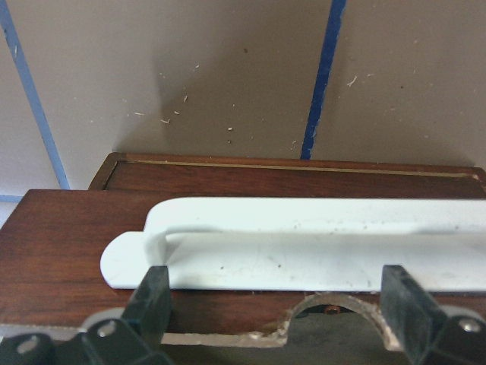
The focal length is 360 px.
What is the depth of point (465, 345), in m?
0.088
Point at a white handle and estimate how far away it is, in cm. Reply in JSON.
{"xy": [304, 217], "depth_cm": 14.7}
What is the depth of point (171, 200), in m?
0.158
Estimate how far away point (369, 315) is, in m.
0.155
